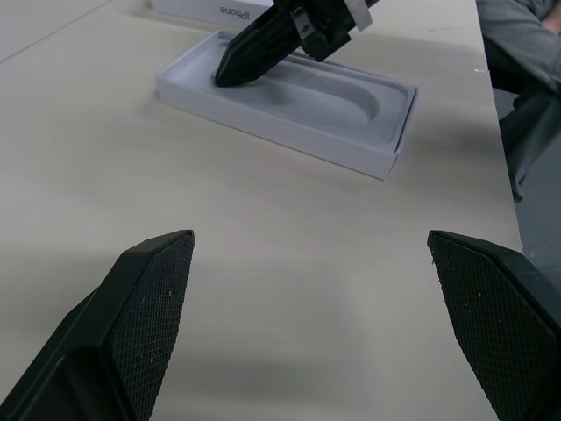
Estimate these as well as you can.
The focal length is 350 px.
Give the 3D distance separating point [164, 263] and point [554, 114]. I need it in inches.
About 45.7in, straight-line.
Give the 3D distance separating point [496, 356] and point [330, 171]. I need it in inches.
About 6.3in, straight-line.
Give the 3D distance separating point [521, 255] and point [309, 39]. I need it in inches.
About 7.8in, straight-line.
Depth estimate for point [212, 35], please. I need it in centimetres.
It's roughly 27.9cm from the lens.
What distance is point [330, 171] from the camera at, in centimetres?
Maybe 21.8cm.
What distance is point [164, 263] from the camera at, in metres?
Point [164, 263] sits about 0.079m away.
